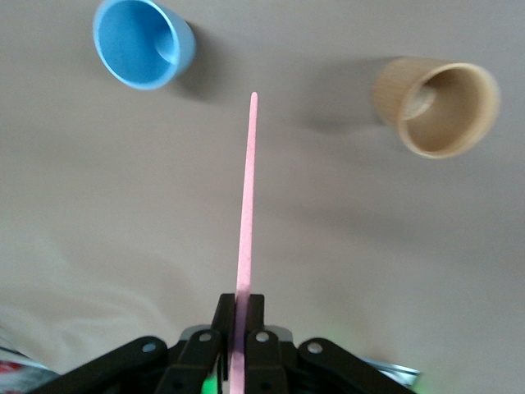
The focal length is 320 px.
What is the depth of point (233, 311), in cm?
14.5
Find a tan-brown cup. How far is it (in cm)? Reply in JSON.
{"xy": [439, 107], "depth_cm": 36.7}
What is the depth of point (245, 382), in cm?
8.9
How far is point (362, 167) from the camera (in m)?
0.436
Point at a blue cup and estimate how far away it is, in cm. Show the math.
Location: (142, 42)
Edge pixels: (94, 45), (195, 45)
Size in the image = 195 − 94 = 101 px
Real size ≈ 10.8 cm
Depth = focal length × real size ÷ size in the image = 320 × 10.8 ÷ 101 = 34.2 cm
